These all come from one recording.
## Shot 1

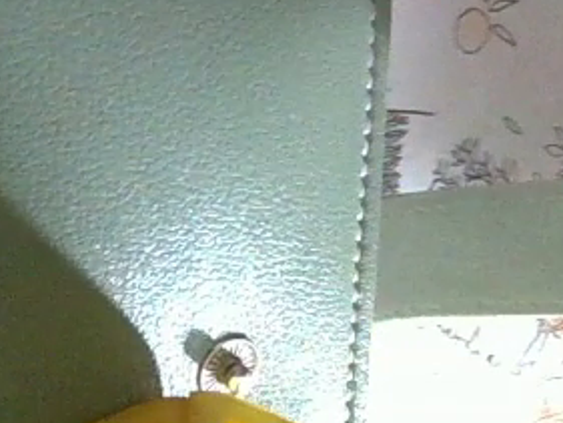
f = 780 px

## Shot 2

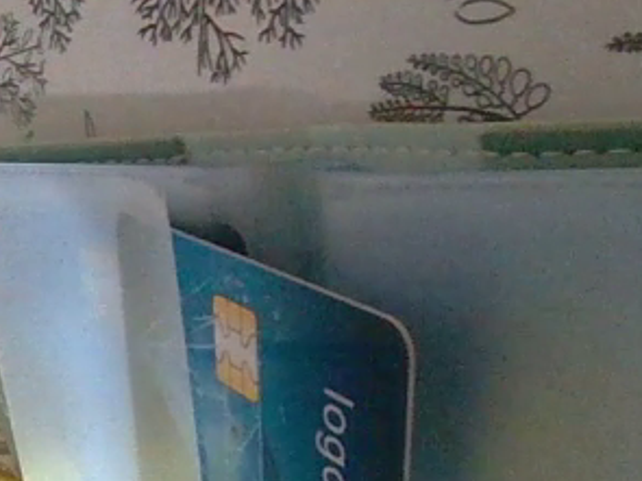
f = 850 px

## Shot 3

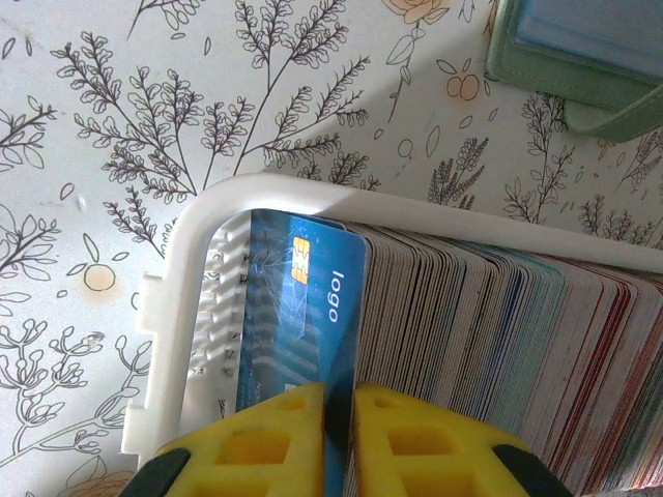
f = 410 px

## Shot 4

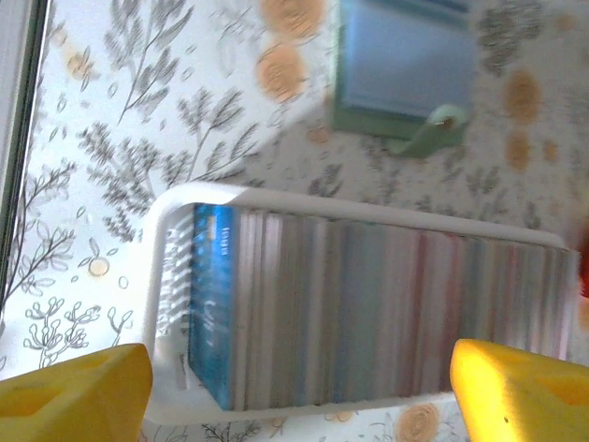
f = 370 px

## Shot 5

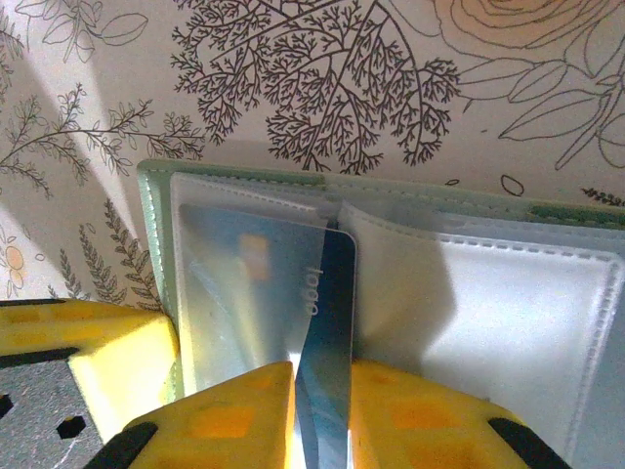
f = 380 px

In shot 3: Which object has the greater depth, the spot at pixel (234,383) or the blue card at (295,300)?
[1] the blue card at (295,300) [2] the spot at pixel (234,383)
2
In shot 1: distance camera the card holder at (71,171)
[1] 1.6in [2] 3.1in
2
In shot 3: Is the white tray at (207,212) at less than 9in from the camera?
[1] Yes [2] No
1
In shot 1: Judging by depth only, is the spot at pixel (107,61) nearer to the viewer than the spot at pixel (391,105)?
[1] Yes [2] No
1
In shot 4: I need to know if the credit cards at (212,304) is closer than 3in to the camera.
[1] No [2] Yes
1
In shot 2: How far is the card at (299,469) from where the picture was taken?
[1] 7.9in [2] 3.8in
2
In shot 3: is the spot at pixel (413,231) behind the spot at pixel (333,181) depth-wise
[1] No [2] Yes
1
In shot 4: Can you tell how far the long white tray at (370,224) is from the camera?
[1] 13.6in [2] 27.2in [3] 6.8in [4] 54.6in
3
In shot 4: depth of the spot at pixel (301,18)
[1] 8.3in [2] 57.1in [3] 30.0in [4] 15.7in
1
